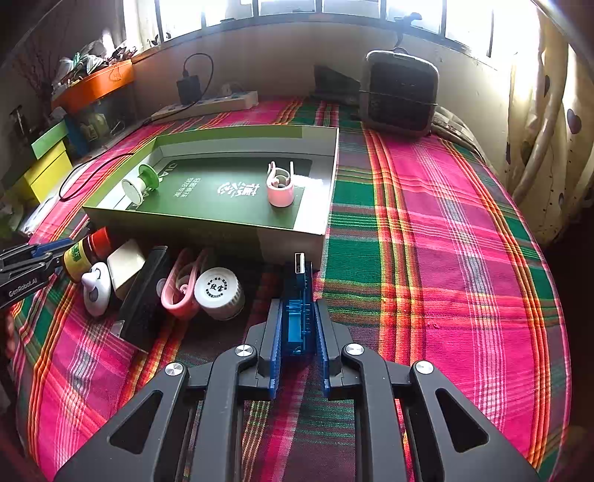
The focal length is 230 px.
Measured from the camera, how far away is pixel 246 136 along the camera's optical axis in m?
0.228

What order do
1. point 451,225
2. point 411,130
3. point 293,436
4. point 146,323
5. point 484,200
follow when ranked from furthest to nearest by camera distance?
point 411,130 > point 484,200 > point 451,225 > point 146,323 > point 293,436

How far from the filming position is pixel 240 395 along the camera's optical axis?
0.200 ft

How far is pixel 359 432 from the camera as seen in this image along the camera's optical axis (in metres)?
0.047

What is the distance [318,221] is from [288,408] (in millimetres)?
130

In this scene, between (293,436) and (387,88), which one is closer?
(293,436)

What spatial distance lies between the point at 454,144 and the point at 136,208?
48.3 centimetres

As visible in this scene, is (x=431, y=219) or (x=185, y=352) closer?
(x=185, y=352)

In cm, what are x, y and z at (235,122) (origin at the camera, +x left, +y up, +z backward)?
(10.1, 21.4, -33.2)

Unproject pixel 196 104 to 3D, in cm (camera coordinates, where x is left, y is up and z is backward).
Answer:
(21.3, 31.2, -38.6)

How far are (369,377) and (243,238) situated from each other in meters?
0.103

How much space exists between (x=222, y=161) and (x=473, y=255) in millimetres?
271

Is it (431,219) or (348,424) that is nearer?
(348,424)

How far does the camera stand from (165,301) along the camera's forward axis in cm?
11.5

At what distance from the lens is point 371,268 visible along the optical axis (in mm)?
145

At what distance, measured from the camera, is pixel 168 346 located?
0.114 metres

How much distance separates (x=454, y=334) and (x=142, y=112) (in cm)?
82.8

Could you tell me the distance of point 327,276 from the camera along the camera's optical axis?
143mm

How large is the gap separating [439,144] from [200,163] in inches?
14.14

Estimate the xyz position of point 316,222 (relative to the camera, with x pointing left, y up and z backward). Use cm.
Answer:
(-1.6, 2.1, -17.2)

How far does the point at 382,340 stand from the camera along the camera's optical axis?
0.376 ft

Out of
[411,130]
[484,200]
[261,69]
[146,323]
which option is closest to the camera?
[146,323]

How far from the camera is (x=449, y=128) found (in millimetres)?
304
